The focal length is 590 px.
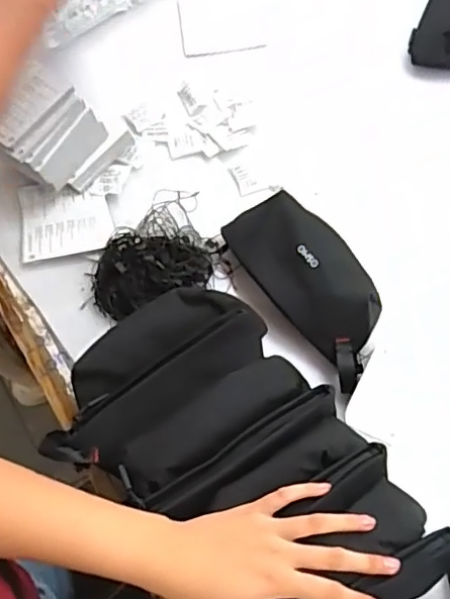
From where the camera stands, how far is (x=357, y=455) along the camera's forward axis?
463mm

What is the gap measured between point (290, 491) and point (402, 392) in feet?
0.618

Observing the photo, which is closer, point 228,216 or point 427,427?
point 427,427

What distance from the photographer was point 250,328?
1.726ft

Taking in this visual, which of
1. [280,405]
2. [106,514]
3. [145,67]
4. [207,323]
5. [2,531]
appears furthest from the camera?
[145,67]

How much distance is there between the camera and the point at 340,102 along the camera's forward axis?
2.319 feet

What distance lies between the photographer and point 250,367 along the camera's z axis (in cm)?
51.1

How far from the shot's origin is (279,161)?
0.677 metres

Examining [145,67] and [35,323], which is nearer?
[35,323]

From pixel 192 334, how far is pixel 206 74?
1.216 feet

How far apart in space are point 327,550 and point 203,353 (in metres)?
0.200

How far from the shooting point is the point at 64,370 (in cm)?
60.9

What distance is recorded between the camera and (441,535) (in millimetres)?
436

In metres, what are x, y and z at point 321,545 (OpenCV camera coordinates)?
(0.072, 0.186, 0.417)

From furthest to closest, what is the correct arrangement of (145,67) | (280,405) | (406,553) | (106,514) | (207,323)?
1. (145,67)
2. (207,323)
3. (280,405)
4. (406,553)
5. (106,514)

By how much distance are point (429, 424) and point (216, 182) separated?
35.1 centimetres

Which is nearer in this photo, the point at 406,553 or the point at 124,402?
the point at 406,553

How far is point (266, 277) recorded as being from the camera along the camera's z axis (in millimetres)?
591

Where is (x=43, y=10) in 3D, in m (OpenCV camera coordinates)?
(-0.143, -0.228, 0.517)

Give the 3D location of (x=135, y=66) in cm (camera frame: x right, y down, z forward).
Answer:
(-10.6, -27.5, 75.7)

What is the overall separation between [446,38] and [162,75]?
33.5 cm

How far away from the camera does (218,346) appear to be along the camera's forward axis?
20.65 inches

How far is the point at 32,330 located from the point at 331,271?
0.315m
